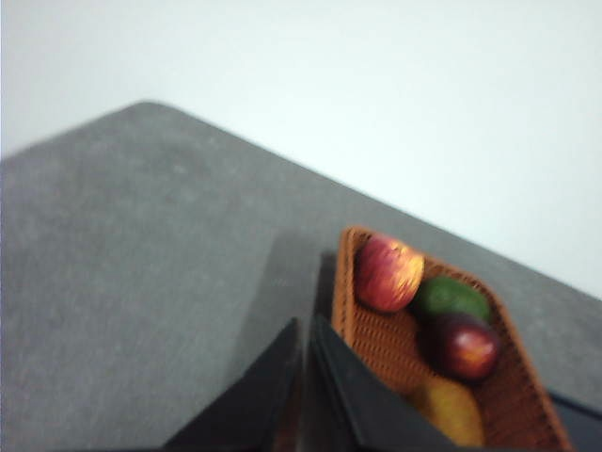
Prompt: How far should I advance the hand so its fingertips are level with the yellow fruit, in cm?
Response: Ignoring sideways offset, the yellow fruit is ahead of the fingertips along the gripper's axis by 13.4 cm.

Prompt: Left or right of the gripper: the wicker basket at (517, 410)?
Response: With the gripper as reference, the wicker basket sits to the right.

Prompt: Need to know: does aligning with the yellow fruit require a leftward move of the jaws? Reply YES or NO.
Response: NO

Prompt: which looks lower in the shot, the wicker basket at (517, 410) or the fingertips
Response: The wicker basket at (517, 410) is lower in the shot.

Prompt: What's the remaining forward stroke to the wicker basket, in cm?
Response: In the gripper's forward direction, the gap from the tips to the wicker basket measures 17.7 cm.

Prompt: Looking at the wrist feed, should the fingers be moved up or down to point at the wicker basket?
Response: To aim directly at the wicker basket, the end effector must shift, in its own camera frame, down.

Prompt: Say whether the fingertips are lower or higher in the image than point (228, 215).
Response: The fingertips are lower in the image.

